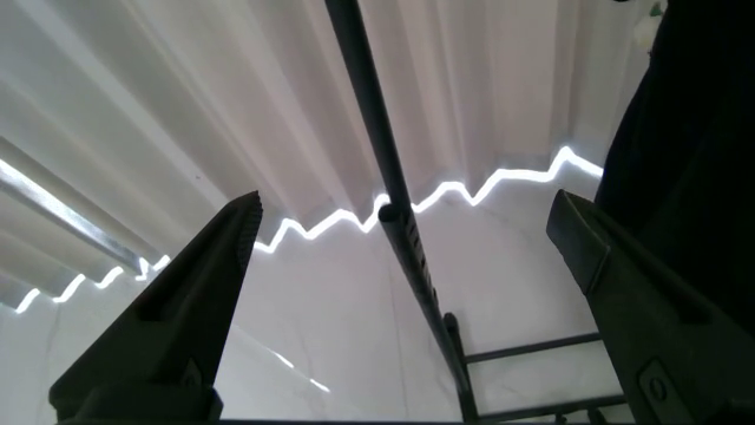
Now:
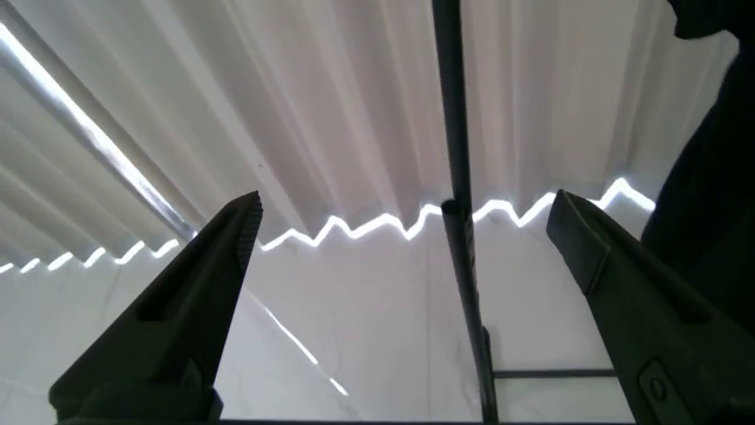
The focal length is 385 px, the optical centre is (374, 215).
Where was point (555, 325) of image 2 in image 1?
[519, 300]
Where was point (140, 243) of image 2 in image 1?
[80, 277]
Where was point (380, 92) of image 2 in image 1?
[313, 86]
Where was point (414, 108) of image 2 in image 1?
[352, 99]
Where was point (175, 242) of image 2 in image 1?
[119, 269]
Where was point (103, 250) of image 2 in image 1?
[37, 291]
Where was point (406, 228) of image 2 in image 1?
[362, 221]
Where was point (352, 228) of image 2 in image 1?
[306, 229]
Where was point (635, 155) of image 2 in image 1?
[575, 123]
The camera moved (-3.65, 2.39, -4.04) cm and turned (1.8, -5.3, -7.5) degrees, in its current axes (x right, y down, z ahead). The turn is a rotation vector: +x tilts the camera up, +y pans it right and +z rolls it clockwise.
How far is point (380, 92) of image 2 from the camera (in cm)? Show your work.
Match in image 1: (313, 86)
Lens distortion: small
Without the rotation = (313, 86) rotated by (-1.8, 5.3, 7.5) degrees = (366, 96)
Parallax in x = 366 − 380 = -14 px
Pixels from centre = 366 − 374 = -8 px
Depth = (focal length × move right − pixels from centre × move ahead) / parallax = (385 × (-3.65) − (-8) × (-4.04)) / (-14) = (-1405.25 − 32.32) / (-14) = -1437.57 / (-14) = 102.7 cm
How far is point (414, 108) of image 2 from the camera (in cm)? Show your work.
Match in image 1: (352, 99)
Lens distortion: small
Without the rotation = (352, 99) rotated by (-1.8, 5.3, 7.5) degrees = (402, 112)
Parallax in x = 402 − 414 = -12 px
Pixels from centre = 402 − 374 = 28 px
Depth = (focal length × move right − pixels from centre × move ahead) / parallax = (385 × (-3.65) − 28 × (-4.04)) / (-12) = (-1405.25 − (-113.12)) / (-12) = -1292.13 / (-12) = 107.7 cm
